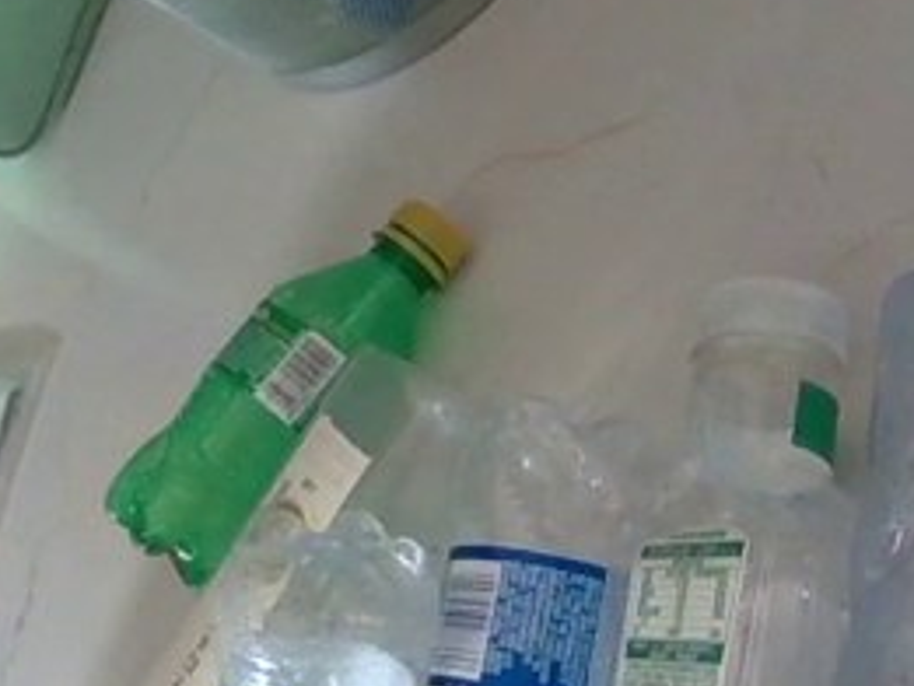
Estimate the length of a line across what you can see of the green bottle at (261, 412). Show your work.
True span ≈ 16.2 cm
Opposite edges: (139, 545), (443, 216)
Span in the image = √((443 − 139)² + (545 − 216)²) = 448 px
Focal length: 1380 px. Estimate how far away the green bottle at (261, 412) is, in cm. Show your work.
Depth = focal length × true span ÷ span in the image = 1380 × 16.2 ÷ 448 = 49.9 cm
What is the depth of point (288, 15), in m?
0.57
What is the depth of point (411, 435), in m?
0.43
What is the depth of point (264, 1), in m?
0.56
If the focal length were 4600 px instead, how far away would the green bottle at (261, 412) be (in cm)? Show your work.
Depth = focal length × true span ÷ span in the image = 4600 × 16.2 ÷ 448 = 166.3 cm
